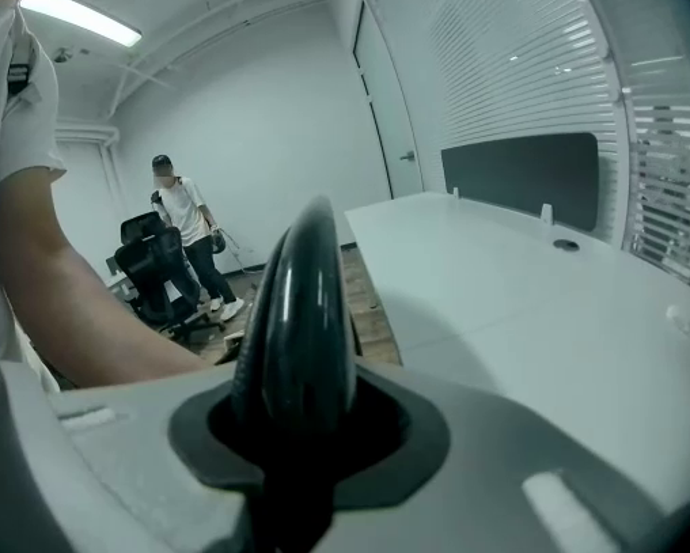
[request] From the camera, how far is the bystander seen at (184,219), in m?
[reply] 1.55 metres
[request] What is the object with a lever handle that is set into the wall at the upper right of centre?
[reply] It is a door.
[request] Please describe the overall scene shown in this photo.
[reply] The photo shows a wide-angle view of a pale-walled office room with a wood-look floor, a black office chair and a long white desk. A person in a white top, dark trousers and a dark cap stands in the background, while another person's bare arm is close to the camera on the left. A glossy dark part rises from the bottom of the view in the foreground.
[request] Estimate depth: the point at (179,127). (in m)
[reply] 1.75 metres
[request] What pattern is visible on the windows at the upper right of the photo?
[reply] Horizontal stripes
